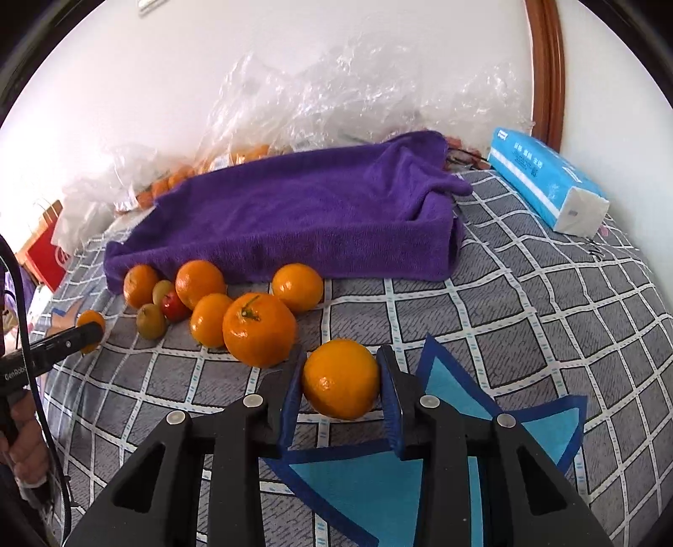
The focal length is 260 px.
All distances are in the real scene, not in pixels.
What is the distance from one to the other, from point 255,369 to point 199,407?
43 mm

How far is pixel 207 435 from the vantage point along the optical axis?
0.06 m

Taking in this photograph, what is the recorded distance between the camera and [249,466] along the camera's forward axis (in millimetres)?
51

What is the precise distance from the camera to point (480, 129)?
13.02 inches

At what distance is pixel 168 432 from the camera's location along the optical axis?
5.5 cm

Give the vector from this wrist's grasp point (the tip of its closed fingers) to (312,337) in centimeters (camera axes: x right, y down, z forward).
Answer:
(-1.8, -0.6, 2.3)

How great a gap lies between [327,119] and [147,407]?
0.39 metres

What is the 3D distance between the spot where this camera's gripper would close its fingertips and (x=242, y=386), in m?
0.06

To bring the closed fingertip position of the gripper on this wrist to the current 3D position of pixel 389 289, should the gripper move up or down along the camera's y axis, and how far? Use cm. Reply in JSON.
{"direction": "up", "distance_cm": 3.5}

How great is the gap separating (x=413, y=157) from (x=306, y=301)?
0.647ft

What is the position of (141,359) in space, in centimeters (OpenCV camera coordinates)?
(-15.2, 5.5, 14.8)

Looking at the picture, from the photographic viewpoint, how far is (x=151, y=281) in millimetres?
183

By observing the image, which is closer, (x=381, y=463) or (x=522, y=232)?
(x=381, y=463)

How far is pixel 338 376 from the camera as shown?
96 mm

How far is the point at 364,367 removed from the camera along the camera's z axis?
10.0 cm

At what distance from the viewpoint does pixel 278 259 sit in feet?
0.59

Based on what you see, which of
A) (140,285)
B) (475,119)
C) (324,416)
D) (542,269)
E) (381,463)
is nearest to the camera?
(381,463)

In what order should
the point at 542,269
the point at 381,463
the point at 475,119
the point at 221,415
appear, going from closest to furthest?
the point at 221,415
the point at 381,463
the point at 542,269
the point at 475,119

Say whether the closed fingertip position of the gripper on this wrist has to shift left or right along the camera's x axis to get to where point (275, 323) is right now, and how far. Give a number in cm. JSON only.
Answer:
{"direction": "left", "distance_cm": 3.5}

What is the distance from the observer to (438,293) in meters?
0.16

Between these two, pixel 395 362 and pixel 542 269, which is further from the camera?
pixel 542 269

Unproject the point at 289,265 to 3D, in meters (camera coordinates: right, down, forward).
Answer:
(-0.034, -0.014, 0.165)

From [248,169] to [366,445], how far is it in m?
0.36

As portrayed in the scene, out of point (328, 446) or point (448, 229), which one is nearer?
point (328, 446)

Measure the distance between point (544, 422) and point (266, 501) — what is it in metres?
0.14

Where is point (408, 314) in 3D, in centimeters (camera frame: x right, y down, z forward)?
(4.1, 1.7, 15.6)

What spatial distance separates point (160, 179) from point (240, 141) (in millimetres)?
185
